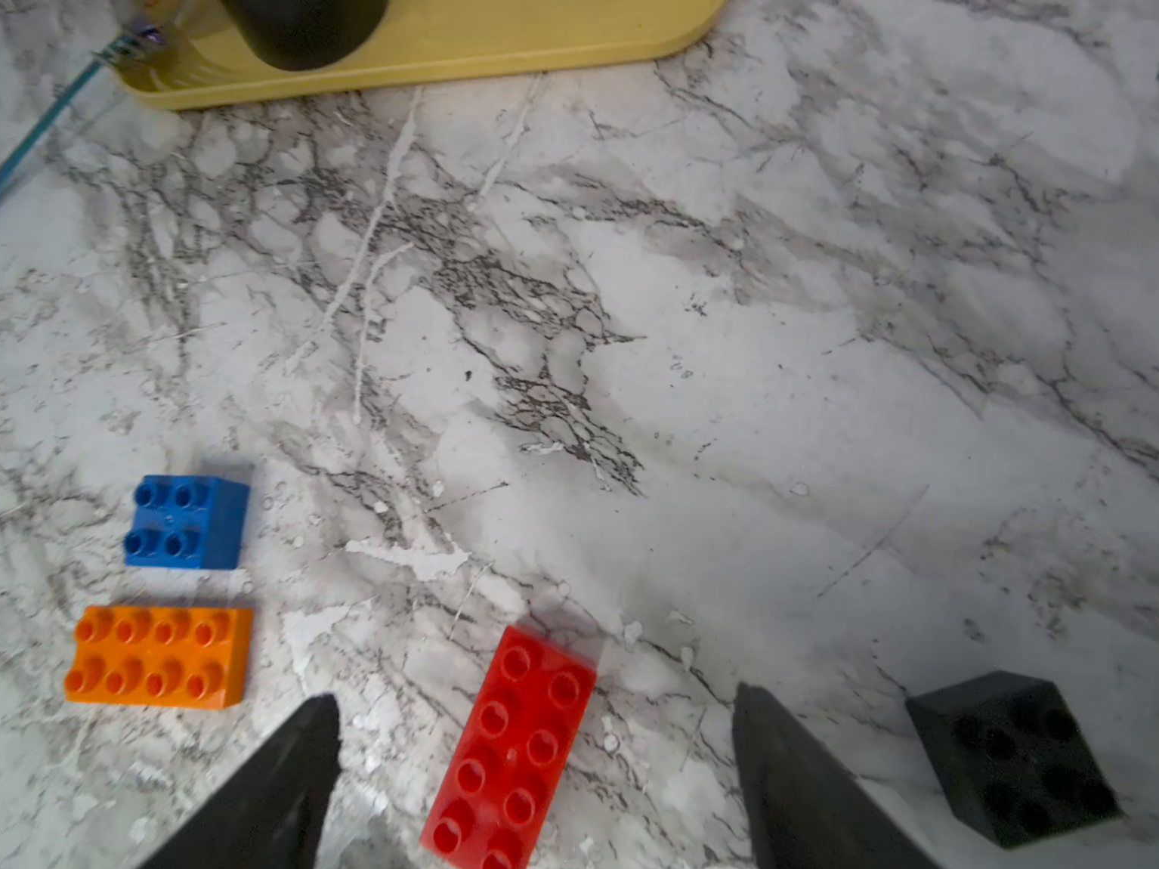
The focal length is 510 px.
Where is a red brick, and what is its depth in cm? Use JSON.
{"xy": [507, 761], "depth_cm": 15.4}
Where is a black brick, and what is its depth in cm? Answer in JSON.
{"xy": [1009, 757], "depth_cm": 13.7}
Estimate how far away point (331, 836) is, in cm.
17.3
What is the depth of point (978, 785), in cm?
13.9
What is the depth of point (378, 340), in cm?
21.6
